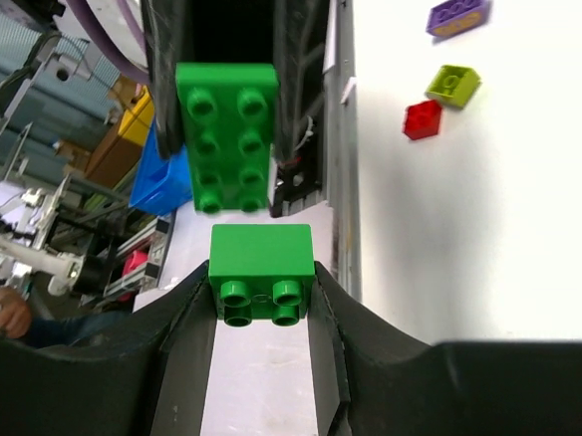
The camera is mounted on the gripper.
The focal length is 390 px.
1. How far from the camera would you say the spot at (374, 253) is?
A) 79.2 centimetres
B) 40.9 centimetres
B
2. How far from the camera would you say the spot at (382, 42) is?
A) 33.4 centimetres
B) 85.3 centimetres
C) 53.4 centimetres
C
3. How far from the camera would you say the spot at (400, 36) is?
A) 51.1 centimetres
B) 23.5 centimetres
A
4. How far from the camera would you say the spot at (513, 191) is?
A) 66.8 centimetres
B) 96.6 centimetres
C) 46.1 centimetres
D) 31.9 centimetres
D
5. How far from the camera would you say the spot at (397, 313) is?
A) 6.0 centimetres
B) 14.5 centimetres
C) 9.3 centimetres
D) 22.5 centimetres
C
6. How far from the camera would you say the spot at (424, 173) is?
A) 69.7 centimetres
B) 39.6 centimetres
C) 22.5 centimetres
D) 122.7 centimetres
B
